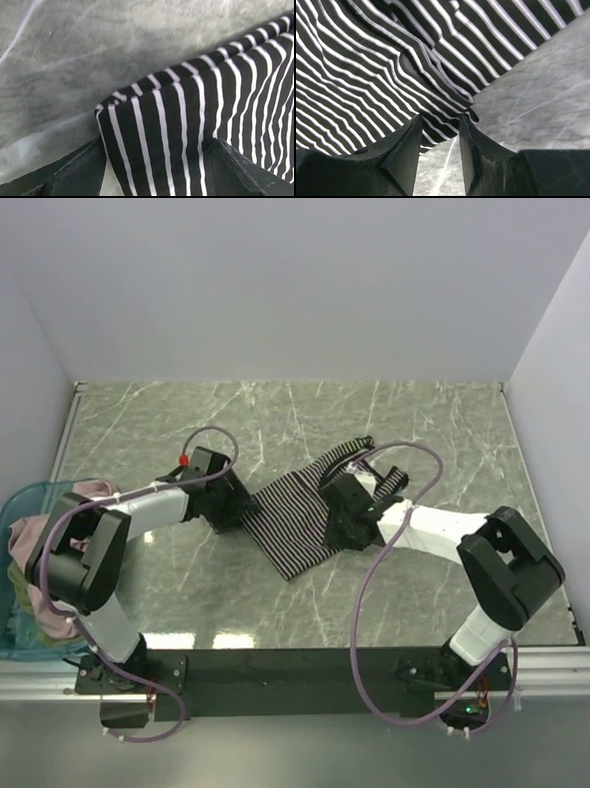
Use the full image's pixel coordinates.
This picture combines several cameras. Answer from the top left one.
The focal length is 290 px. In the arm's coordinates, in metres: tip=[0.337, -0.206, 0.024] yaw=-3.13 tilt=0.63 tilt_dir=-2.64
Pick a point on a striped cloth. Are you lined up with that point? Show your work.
Striped cloth: at (243, 107)
Where the gripper would land, going straight down: (155, 143)
Offset right in the picture ≈ 0.056 m
Offset up in the picture ≈ 0.005 m
Picture right, in the arm's axes = (cos(yaw), sin(yaw)) = (cos(-3.13), sin(-3.13)) = (-1.000, -0.012)
Picture up, in the arm's axes = (-sin(yaw), cos(yaw)) = (0.012, -1.000)
Move = offset right × picture right + offset up × picture up = 0.056 × (-1.000, -0.012) + 0.005 × (0.012, -1.000) = (-0.056, -0.006) m
Target = tip + move = (0.337, -0.206) + (-0.056, -0.006) = (0.281, -0.212) m
Distance to move = √((-0.056)² + (-0.006)²) = 0.056 m
Lined up (within 0.02 m)? 0.056 ≥ 0.02, so no
